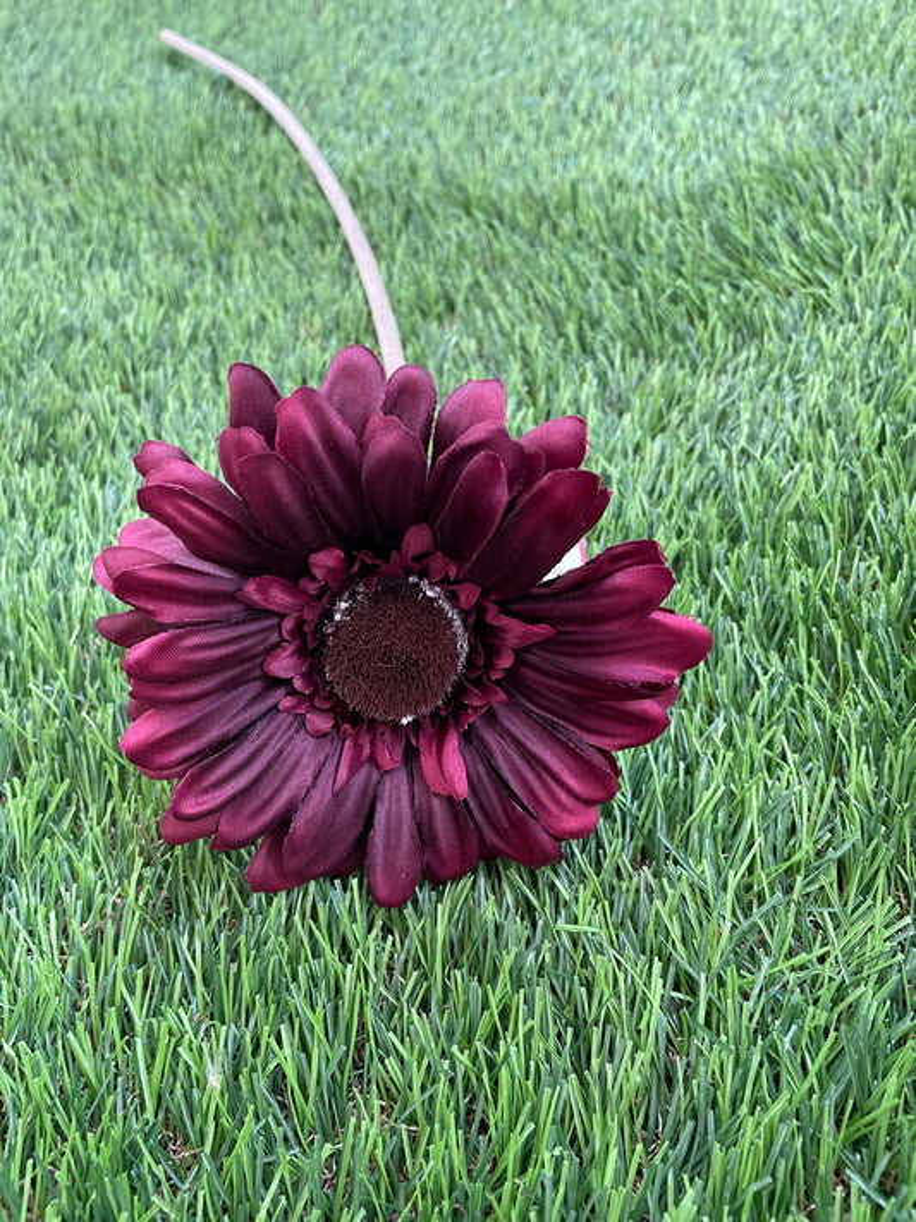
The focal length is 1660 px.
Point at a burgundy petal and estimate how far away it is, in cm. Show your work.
Location: (635, 650)
Edge pixels: (540, 655), (710, 645)
Size in the image = √((710 - 540)² + (655 - 645)²) = 170 px
True size ≈ 3.0 cm
Depth = focal length × true size / size in the image = 1660 × 3.0 / 170 = 29.3 cm
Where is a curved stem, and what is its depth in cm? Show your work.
Location: (325, 184)
Edge pixels: (170, 30), (401, 363)
Size in the image = √((401 - 170)² + (363 - 30)²) = 405 px
True size ≈ 14.0 cm
Depth = focal length × true size / size in the image = 1660 × 14.0 / 405 = 57.4 cm
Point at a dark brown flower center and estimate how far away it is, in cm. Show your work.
Location: (394, 648)
Edge pixels: (353, 708), (435, 588)
Size in the image = √((435 - 353)² + (708 - 588)²) = 145 px
True size ≈ 2.7 cm
Depth = focal length × true size / size in the image = 1660 × 2.7 / 145 = 30.9 cm
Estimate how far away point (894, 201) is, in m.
0.507
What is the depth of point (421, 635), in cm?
30.1
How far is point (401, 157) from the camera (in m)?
0.639
